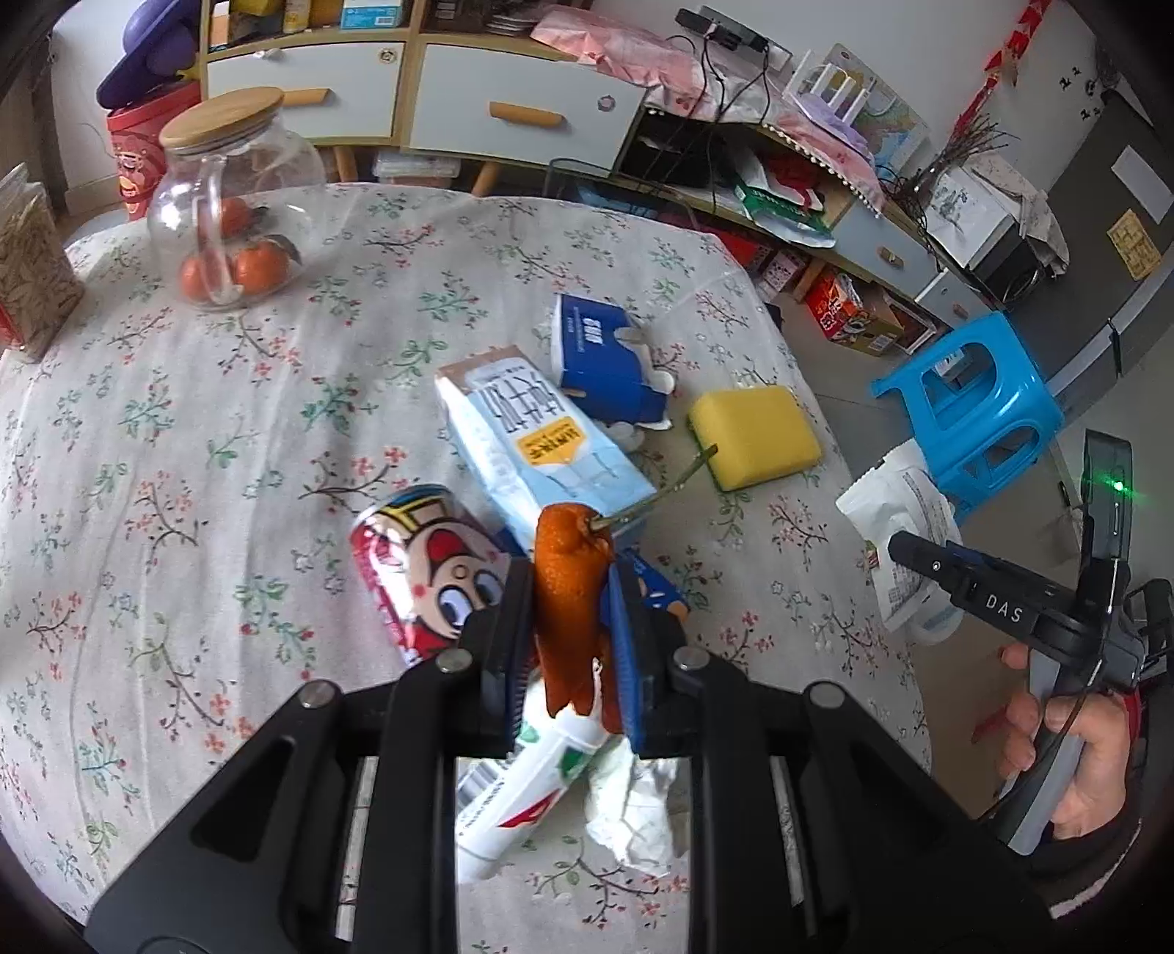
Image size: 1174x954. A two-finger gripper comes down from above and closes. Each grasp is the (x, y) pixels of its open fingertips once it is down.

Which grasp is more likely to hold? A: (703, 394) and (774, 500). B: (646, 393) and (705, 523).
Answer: A

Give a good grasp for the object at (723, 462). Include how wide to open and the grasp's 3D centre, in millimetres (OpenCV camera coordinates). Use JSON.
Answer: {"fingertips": [[689, 393], [740, 511]], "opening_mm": 86, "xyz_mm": [92, -8, 277]}

